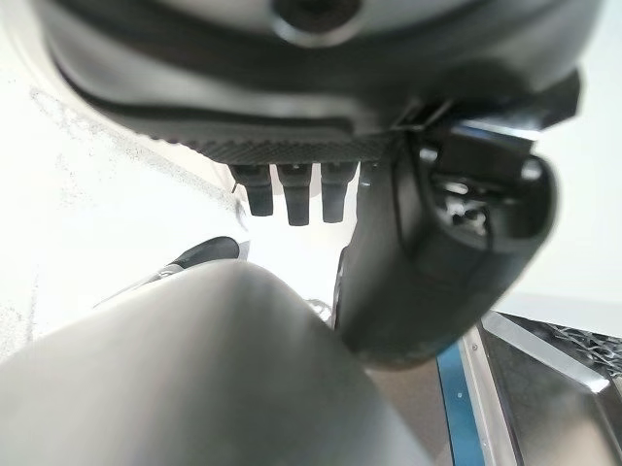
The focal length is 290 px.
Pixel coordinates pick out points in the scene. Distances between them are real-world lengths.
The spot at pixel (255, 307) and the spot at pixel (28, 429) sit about 7 centimeters from each other.
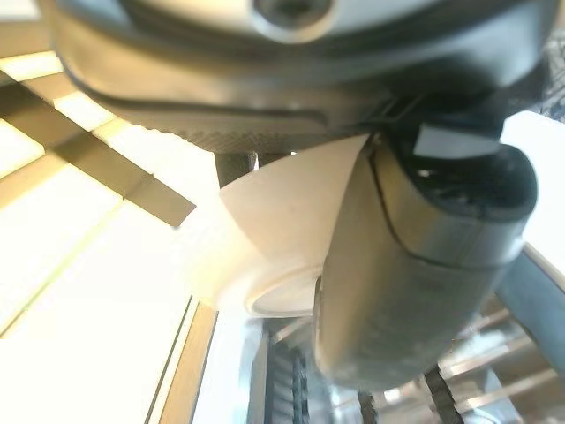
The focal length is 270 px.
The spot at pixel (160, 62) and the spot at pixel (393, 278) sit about 6 centimeters from each other.
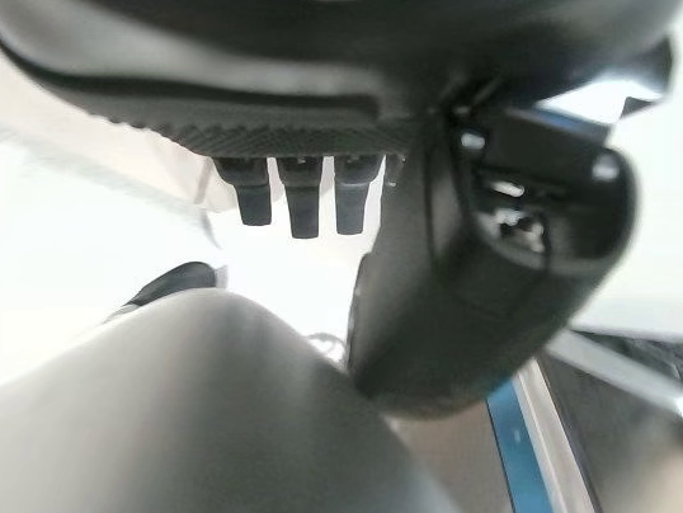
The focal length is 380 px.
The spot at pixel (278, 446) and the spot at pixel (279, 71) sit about 7 centimeters from each other.
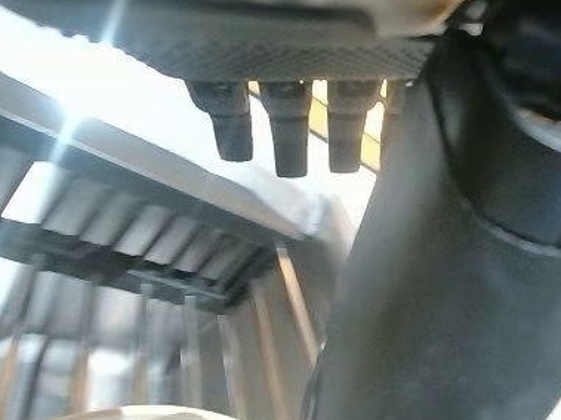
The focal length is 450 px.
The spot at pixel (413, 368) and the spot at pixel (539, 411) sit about 2 centimeters from each other.
